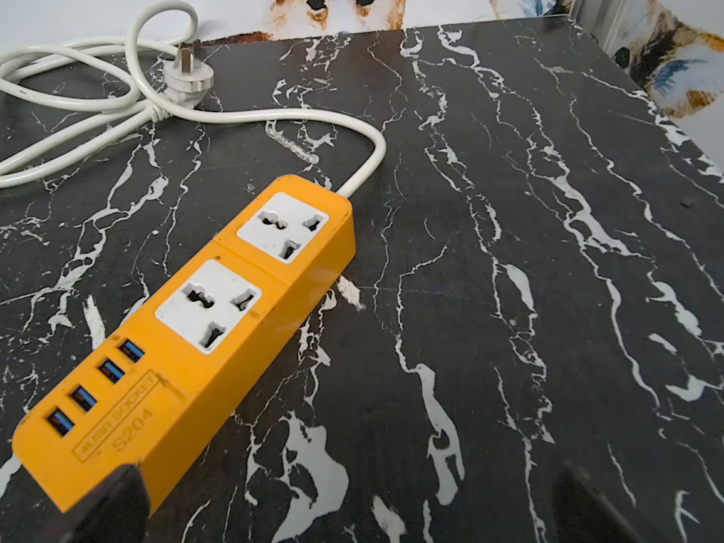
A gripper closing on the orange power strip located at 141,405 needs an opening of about 55 mm.
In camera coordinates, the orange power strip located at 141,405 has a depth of 152 mm.
